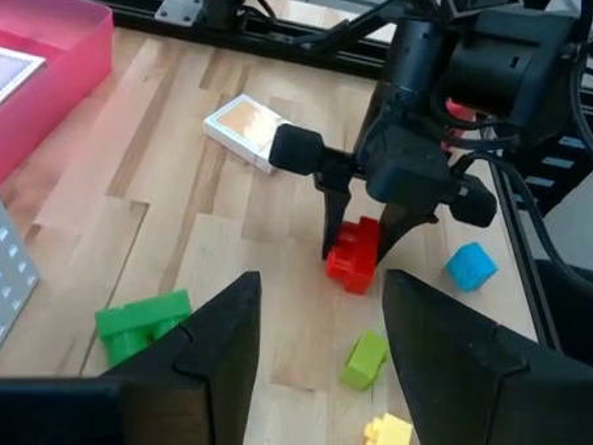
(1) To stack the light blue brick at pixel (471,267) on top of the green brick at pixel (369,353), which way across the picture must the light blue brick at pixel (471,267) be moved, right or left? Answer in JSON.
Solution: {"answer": "left"}
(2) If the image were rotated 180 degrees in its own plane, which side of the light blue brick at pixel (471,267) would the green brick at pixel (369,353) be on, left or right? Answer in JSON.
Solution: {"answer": "right"}
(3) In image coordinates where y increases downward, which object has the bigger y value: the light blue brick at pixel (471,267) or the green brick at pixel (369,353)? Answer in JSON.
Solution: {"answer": "the green brick"}
